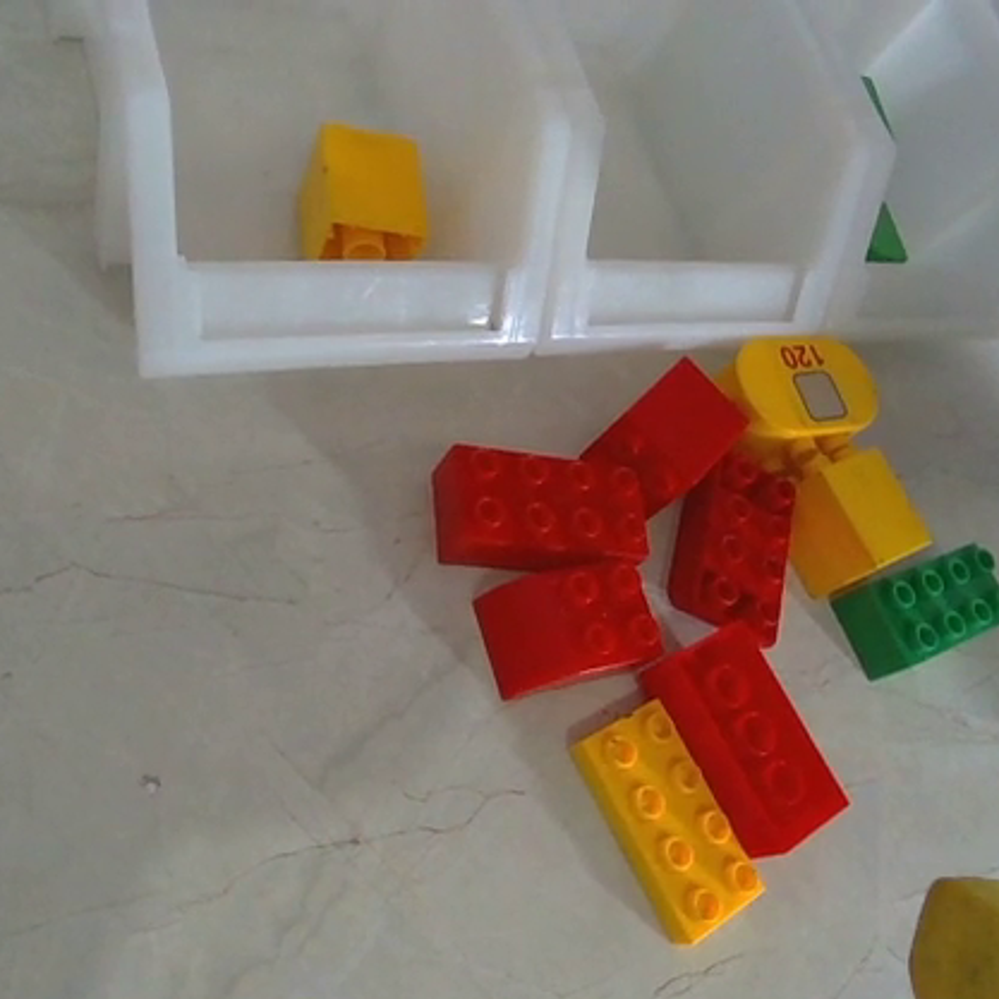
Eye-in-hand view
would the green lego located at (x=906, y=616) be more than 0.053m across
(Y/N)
N.
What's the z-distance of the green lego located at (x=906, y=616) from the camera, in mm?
322
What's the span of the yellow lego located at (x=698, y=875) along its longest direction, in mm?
62
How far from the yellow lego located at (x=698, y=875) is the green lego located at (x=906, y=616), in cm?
13
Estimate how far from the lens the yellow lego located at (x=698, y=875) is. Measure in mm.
268
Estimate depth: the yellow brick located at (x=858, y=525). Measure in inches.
12
